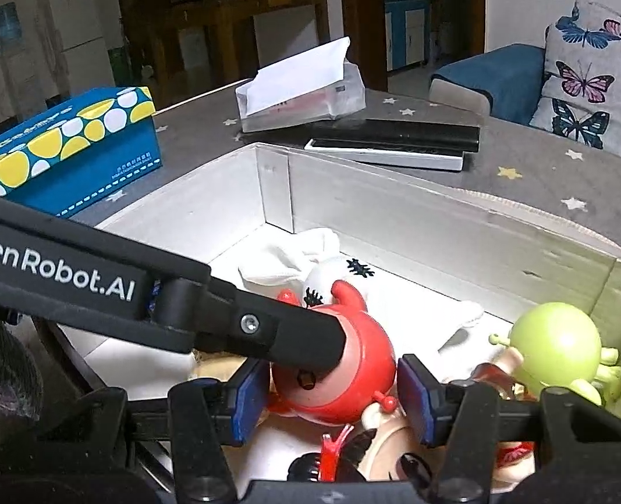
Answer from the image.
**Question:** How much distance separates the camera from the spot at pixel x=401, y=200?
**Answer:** 9.8 inches

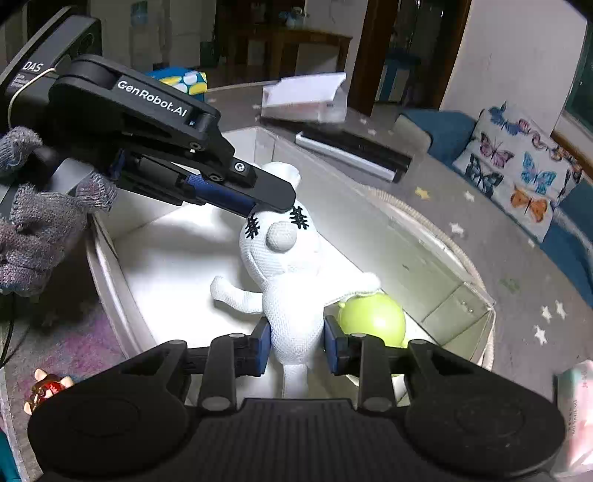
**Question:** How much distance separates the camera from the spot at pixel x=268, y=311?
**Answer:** 5.3 inches

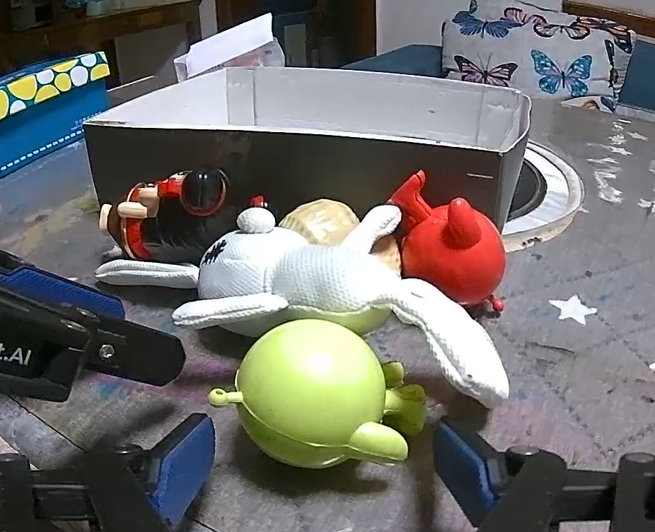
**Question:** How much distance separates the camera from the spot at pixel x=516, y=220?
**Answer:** 13.5 inches

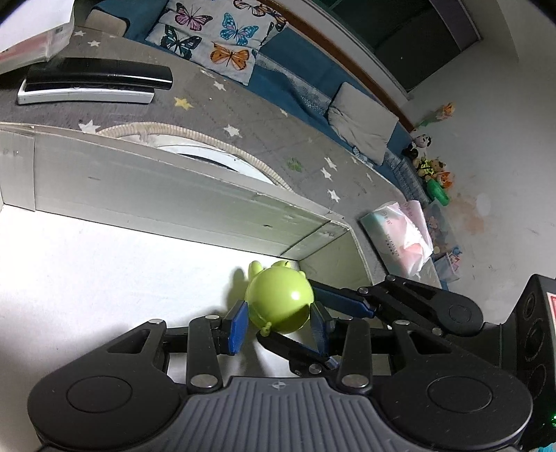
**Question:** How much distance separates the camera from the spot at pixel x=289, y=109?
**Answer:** 52.8 inches

